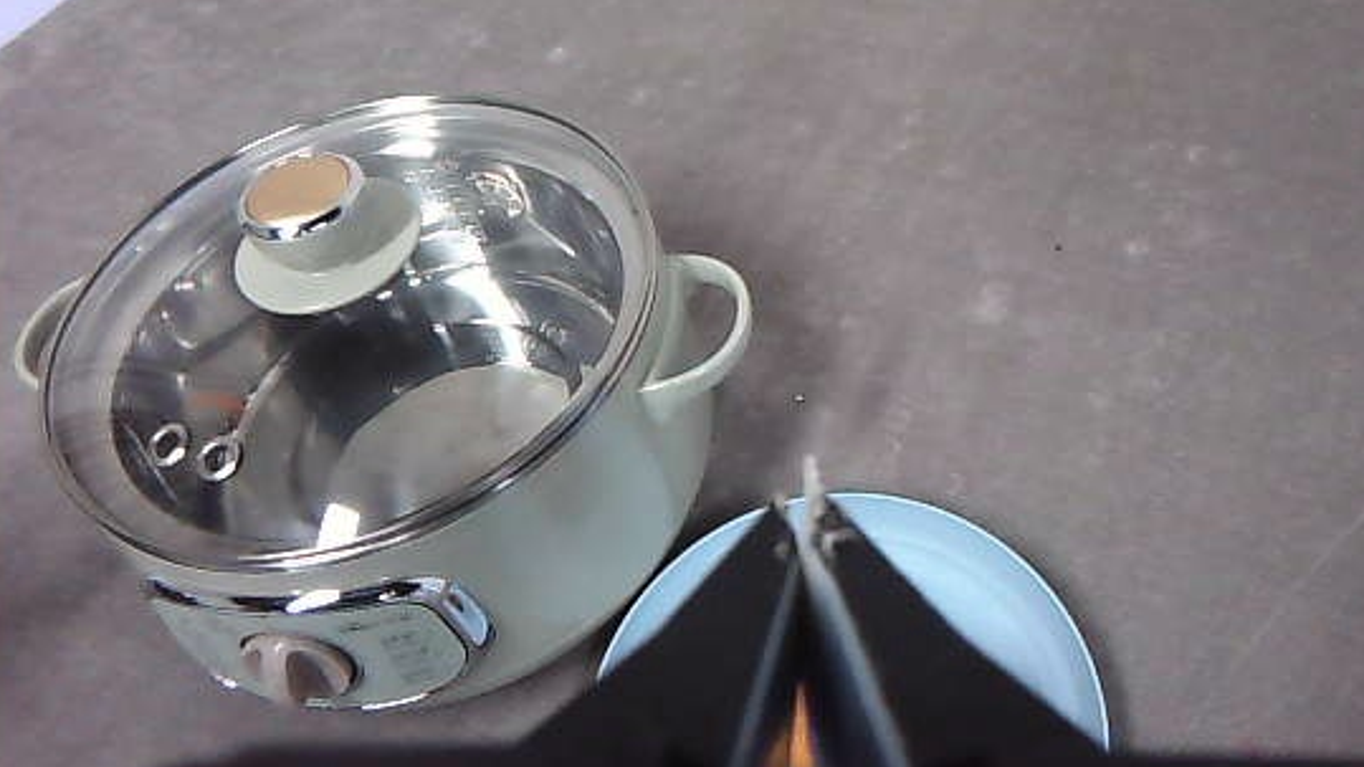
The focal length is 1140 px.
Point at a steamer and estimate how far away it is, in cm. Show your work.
Position in the image: (408, 542)
Endpoints: (150, 598), (644, 203)
Size in pixels = √((644 - 150)² + (598 - 203)²) = 633 px
Real size ≈ 22.9 cm
Distance from the camera = focal length · real size / size in pixels = 1140 · 22.9 / 633 = 41.2 cm
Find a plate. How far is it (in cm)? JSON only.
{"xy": [1000, 618], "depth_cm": 47.4}
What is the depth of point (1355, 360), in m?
0.548
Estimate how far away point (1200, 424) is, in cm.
53.4
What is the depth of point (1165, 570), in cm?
48.9
